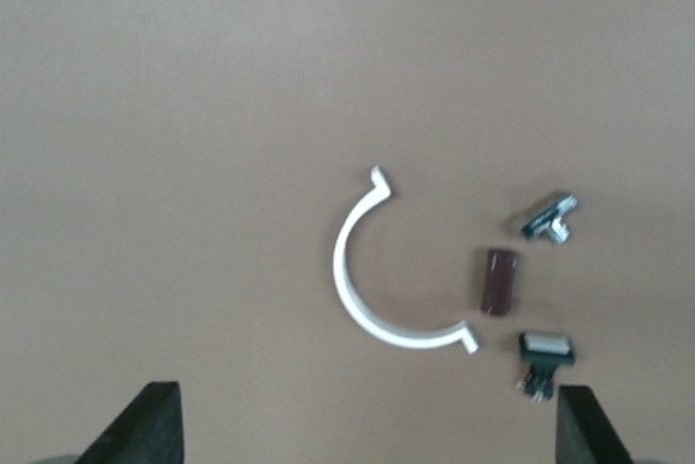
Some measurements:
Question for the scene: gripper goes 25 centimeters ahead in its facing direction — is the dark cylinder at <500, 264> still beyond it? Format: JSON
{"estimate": true}
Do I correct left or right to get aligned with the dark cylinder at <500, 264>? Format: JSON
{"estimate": "right"}
